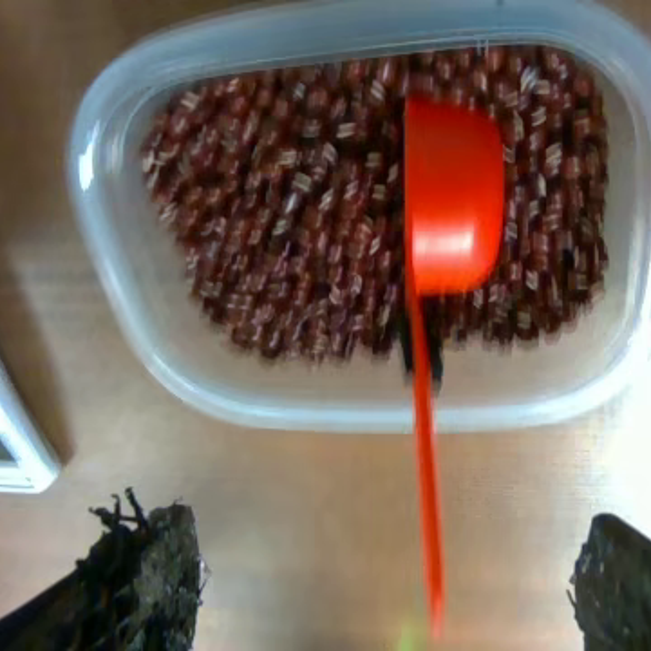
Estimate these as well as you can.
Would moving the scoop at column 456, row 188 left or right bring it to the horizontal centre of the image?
Left
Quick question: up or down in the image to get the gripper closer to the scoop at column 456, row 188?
Up
